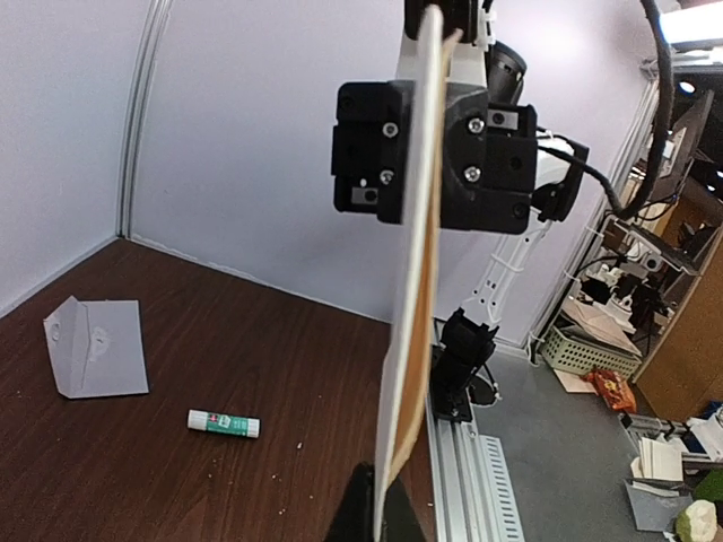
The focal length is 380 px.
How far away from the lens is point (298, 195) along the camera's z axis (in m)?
0.741

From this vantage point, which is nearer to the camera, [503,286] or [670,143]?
[503,286]

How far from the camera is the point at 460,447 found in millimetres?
528

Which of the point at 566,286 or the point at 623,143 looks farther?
the point at 566,286

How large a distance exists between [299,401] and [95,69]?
68.6 cm

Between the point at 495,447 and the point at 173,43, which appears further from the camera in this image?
the point at 173,43

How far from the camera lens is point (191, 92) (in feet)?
2.153

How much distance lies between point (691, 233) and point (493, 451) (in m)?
3.386

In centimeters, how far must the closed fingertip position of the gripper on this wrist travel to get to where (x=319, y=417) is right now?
44.1

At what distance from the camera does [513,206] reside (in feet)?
0.546

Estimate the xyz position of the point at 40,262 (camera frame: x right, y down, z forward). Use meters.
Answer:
(-0.601, -0.037, 0.509)

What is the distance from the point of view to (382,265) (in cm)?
79.4

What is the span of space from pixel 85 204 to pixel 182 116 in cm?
27.2

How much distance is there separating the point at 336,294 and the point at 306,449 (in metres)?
0.416

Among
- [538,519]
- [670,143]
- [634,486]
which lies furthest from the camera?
[670,143]

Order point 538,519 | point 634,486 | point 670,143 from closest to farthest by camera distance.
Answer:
1. point 538,519
2. point 634,486
3. point 670,143

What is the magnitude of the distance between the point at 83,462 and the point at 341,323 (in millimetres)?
516

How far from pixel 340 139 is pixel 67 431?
0.448 metres

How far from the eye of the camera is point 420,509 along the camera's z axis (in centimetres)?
41.4

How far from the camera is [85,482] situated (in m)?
0.288

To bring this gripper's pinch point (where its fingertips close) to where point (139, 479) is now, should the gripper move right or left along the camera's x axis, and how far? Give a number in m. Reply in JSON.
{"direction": "left", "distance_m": 0.254}

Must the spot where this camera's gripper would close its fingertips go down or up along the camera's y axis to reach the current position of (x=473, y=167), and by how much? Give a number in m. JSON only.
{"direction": "up", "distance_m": 0.102}

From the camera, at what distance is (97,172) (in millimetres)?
619

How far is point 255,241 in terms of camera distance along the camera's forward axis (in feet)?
2.580

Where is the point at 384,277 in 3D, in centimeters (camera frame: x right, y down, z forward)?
(2.8, -1.2, 80.5)

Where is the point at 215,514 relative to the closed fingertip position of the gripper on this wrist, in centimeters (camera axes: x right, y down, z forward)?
(-16.6, 19.1, 23.5)

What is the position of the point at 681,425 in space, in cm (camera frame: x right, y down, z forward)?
(80.0, 36.7, 70.9)
